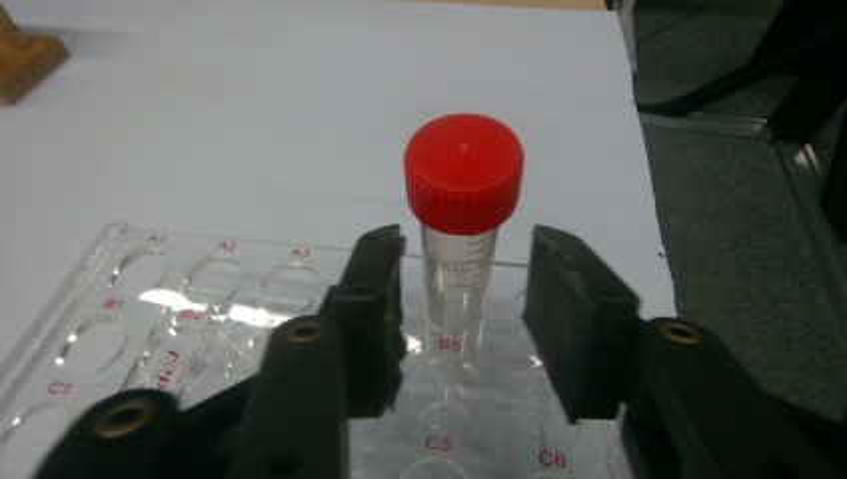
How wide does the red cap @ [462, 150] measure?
0.019 m
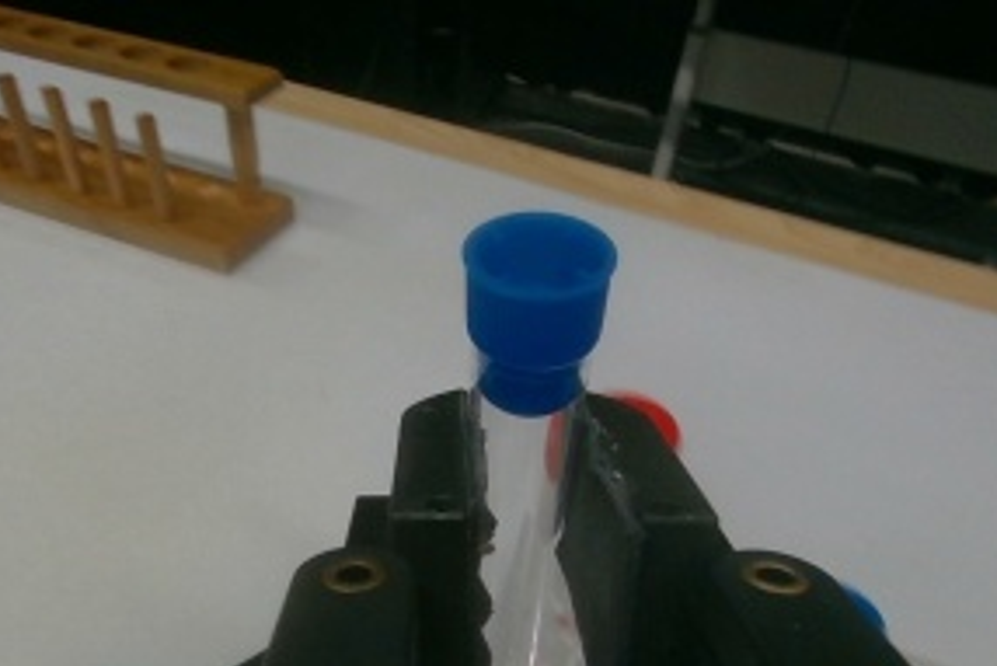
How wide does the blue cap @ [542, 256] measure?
0.013 m
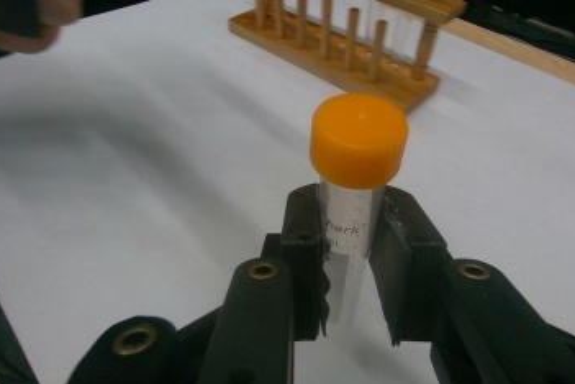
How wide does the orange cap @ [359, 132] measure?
0.016 m
